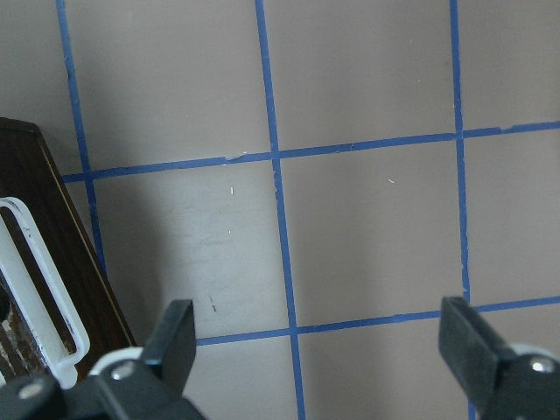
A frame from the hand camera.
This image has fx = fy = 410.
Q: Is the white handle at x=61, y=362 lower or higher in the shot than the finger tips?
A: lower
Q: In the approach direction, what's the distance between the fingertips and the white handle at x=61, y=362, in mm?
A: 187 mm
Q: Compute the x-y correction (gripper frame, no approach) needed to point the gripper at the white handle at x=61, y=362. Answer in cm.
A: 22.4 cm to the left, 14.7 cm down
